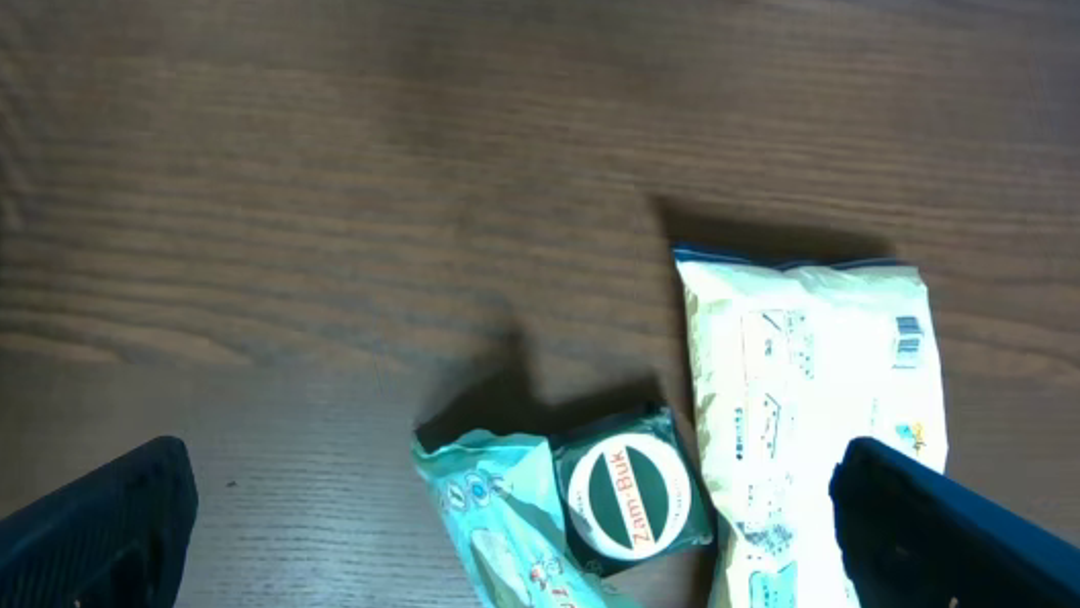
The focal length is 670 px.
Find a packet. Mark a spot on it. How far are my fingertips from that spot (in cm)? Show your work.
Where the fingertips would meet: at (501, 478), depth ≈ 9.5 cm
Packet: at (815, 355), depth ≈ 27.6 cm
Forward = object depth - fingertip depth = 27.6 - 9.5 = 18.1 cm
Right of the fingertips ≈ 12.9 cm
Down from the fingertips ≈ 1.3 cm
Straight-line distance = sqrt(forward^2 + right^2 + down^2) = sqrt(18.1^2 + 12.9^2 + 1.3^2) = 22.3 cm
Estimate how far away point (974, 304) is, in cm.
34.5
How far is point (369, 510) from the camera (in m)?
0.307
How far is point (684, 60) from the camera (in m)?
0.339
